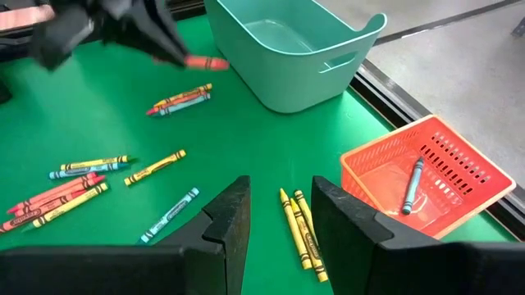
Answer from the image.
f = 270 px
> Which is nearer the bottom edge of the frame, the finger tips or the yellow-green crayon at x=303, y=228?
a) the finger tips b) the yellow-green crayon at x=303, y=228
b)
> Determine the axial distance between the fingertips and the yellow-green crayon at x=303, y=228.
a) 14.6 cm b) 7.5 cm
a)
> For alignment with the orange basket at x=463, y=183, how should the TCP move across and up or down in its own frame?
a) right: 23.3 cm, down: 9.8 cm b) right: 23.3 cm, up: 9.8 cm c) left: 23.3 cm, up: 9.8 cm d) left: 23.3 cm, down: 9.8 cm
a)
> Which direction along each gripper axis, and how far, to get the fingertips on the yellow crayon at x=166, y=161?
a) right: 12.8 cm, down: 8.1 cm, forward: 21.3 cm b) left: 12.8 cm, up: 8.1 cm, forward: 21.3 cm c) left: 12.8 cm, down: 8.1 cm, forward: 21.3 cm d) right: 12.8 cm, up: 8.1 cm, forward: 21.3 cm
c)
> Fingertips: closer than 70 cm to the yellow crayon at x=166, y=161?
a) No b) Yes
b)
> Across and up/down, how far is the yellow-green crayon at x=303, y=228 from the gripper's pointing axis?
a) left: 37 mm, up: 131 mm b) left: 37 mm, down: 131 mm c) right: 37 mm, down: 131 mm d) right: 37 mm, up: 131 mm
c)
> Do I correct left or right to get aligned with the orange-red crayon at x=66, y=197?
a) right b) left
b)
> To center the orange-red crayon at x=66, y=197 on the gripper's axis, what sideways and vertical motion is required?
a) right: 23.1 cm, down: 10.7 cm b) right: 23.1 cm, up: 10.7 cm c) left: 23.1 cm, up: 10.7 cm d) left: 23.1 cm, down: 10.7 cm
d)
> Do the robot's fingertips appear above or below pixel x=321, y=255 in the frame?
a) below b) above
b)
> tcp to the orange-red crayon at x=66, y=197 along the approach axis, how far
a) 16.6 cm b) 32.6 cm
a)
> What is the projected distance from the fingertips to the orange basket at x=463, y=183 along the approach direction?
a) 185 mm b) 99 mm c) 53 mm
a)
